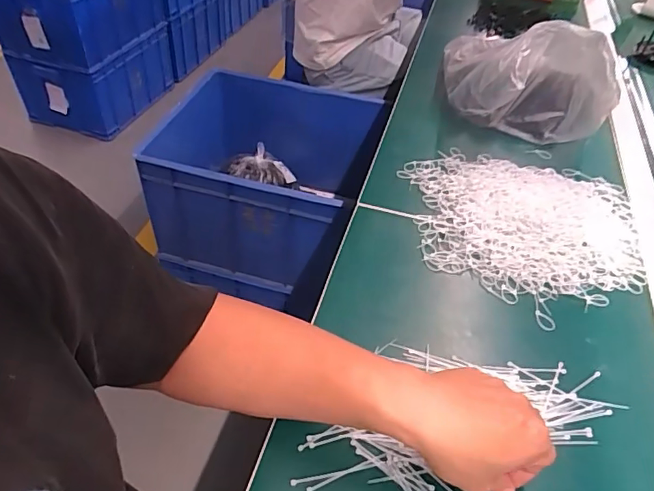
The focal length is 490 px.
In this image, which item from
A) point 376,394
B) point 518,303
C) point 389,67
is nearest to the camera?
point 376,394

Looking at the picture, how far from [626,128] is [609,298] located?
0.943ft

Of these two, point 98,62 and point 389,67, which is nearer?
point 389,67

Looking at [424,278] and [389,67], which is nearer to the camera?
[424,278]

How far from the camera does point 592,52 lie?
0.690 m

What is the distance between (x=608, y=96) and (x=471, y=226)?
0.244 m

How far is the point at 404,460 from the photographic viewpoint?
0.405 metres

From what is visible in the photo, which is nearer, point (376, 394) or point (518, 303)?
point (376, 394)

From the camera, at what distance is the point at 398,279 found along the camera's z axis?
0.555 m

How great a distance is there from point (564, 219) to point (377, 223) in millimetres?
228

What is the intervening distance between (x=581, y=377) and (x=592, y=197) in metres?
0.290

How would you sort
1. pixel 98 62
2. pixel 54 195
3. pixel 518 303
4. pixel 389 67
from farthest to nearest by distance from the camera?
1. pixel 98 62
2. pixel 389 67
3. pixel 518 303
4. pixel 54 195

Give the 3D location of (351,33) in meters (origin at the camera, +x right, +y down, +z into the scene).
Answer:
(0.059, -0.544, 1.295)

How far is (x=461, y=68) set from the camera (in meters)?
0.834

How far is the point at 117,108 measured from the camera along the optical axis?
6.590ft

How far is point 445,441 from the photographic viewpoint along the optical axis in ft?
1.073

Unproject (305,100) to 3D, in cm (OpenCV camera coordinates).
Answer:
(-5.8, -36.9, 127.6)

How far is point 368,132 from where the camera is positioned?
1.278 metres

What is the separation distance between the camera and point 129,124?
2119 millimetres

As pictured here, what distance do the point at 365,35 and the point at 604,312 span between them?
996mm

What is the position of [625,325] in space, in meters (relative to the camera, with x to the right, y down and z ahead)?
(0.312, 0.085, 0.531)

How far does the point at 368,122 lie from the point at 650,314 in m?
0.842

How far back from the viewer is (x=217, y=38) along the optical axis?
2.574 metres
